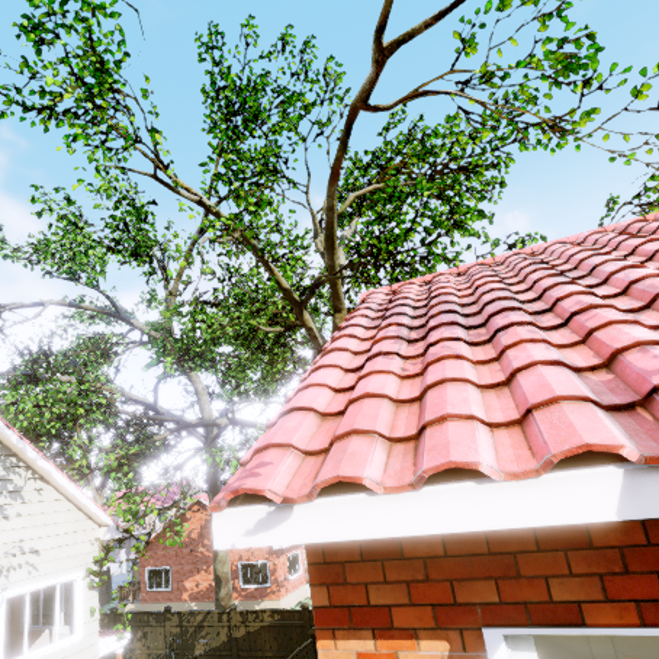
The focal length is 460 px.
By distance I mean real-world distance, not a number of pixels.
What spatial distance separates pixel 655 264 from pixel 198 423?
11.4 m

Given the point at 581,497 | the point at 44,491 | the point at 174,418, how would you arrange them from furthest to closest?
the point at 174,418
the point at 44,491
the point at 581,497

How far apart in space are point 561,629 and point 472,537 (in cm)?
57

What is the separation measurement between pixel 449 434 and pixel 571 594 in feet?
3.51

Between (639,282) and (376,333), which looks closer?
(639,282)

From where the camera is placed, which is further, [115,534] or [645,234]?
[115,534]

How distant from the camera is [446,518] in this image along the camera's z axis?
221 centimetres

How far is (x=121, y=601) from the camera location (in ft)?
93.9

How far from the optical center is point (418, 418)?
9.60ft

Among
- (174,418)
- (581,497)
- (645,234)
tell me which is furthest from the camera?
(174,418)

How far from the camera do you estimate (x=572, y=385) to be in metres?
2.64

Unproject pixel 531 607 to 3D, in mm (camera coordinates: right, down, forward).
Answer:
(1080, 1506, 2543)

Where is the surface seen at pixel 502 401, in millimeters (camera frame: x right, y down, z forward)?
(1027, 442, 2883)

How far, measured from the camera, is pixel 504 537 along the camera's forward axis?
267 centimetres

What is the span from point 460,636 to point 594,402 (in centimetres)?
148

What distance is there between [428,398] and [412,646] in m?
1.45

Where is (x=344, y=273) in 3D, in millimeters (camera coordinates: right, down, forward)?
(418, -1714, 14878)

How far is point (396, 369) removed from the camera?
384 cm

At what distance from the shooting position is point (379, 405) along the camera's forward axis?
316cm

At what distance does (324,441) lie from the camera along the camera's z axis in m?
2.98

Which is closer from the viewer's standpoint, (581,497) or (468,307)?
(581,497)

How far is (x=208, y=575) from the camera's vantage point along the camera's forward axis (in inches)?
1069

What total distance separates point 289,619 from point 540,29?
18947 mm
